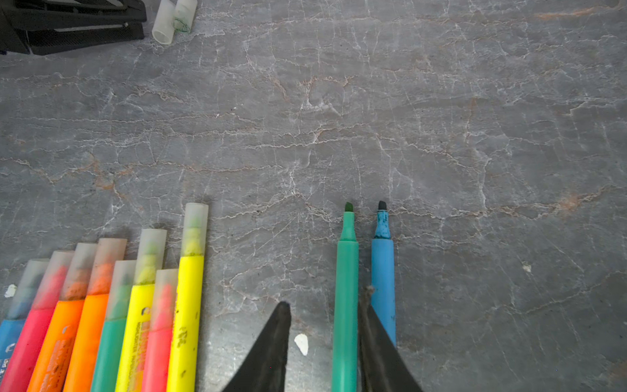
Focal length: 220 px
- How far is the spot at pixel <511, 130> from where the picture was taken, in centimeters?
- 18.0 cm
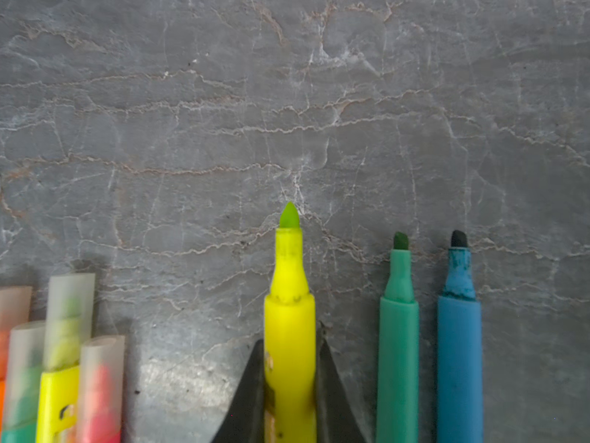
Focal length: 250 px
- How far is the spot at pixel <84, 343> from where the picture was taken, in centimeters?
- 10.6 cm
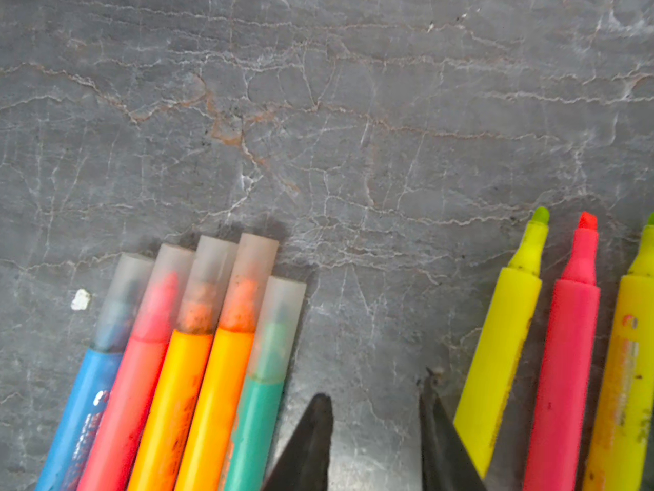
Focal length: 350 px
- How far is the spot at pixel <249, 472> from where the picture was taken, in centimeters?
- 13.8 cm
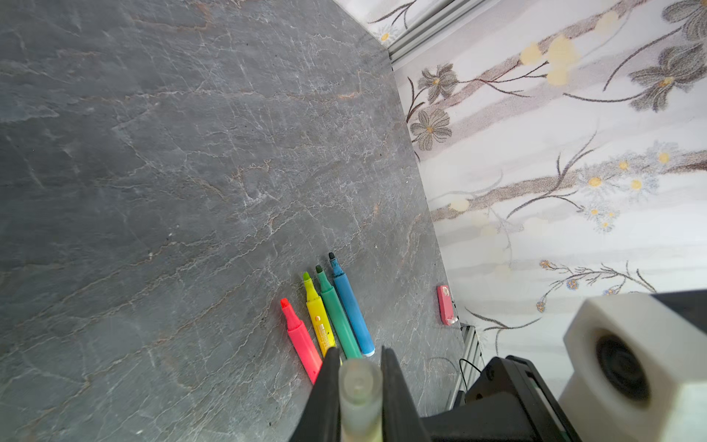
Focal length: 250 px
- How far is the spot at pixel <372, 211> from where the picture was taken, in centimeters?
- 37.9 cm
